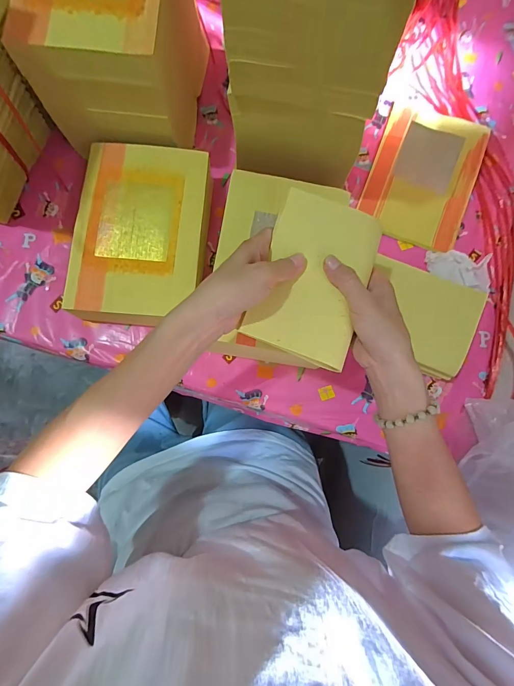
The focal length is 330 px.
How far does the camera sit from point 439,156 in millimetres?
531

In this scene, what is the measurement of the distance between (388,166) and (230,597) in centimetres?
58.8

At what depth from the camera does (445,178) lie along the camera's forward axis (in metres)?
0.524

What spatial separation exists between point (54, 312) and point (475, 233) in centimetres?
63.8

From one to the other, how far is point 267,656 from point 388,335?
0.802 feet

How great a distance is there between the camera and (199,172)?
443mm

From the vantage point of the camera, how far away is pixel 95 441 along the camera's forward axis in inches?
11.04

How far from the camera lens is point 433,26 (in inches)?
22.09

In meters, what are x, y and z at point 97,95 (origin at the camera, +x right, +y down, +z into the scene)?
(-0.189, -0.293, 0.389)

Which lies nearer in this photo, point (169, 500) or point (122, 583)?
point (122, 583)

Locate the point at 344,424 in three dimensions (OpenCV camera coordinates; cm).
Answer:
(12.0, 11.3, 45.2)

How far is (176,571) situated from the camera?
0.261m

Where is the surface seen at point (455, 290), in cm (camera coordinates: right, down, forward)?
(26.2, -7.0, 43.4)

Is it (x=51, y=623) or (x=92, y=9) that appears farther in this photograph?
(x=92, y=9)

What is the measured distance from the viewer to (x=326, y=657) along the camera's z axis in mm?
194

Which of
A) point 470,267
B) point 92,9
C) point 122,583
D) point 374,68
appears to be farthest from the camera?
point 470,267

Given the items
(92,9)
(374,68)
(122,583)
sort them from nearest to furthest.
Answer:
(122,583), (374,68), (92,9)

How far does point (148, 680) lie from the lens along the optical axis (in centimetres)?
17.9

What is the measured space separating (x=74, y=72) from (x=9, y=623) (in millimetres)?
502

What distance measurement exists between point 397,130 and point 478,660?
2.107ft

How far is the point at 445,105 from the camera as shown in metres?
0.546

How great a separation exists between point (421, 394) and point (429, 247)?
0.958 feet

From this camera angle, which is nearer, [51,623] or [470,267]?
[51,623]
